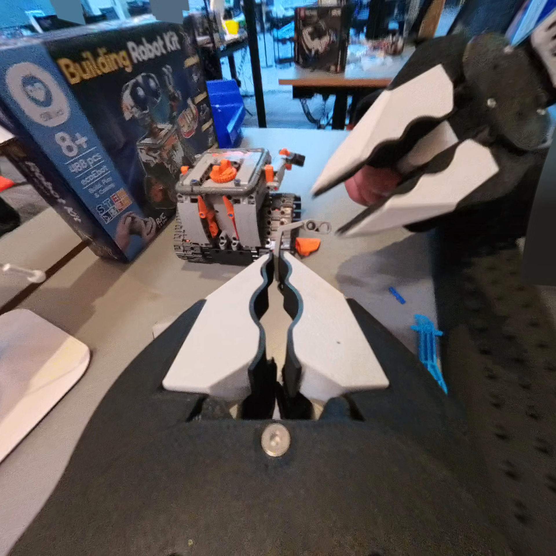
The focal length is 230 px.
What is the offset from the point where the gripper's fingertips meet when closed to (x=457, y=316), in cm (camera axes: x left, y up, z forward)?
(-17.9, -5.4, 8.0)

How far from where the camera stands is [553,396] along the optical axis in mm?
182

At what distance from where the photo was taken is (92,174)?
10.50 inches

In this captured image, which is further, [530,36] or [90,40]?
[90,40]

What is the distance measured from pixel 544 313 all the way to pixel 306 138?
547mm

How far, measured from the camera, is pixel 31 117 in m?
0.208

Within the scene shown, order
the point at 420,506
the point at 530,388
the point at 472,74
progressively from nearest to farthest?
1. the point at 420,506
2. the point at 472,74
3. the point at 530,388

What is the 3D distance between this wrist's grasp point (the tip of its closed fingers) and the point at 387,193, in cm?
10.8

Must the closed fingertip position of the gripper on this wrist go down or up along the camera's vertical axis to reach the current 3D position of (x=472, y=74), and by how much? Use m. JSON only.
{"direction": "up", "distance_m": 0.096}

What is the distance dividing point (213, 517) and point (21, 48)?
0.343 meters

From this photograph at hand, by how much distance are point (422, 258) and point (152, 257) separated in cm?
37.9

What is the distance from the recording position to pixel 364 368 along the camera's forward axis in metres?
0.068

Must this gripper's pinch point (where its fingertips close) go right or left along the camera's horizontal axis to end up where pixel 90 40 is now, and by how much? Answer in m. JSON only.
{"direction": "left", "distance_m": 0.191}

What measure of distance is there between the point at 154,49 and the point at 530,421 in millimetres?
552

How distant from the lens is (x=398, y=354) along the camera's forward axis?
72 millimetres

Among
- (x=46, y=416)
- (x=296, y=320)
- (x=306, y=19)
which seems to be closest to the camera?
(x=296, y=320)

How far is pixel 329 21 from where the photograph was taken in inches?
49.50

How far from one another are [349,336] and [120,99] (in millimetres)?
371

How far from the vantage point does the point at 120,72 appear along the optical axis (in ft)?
0.889

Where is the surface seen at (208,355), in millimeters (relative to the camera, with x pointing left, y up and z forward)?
(22, -24, 72)

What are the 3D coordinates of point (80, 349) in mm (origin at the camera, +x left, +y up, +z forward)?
(217, -78, 256)

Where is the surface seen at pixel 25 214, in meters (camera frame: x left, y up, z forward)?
(2.087, 0.526, 1.932)

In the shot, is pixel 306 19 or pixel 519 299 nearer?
pixel 519 299

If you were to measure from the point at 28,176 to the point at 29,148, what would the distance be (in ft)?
0.167

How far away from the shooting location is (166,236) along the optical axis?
376 millimetres

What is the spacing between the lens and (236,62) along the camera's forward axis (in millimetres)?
3534
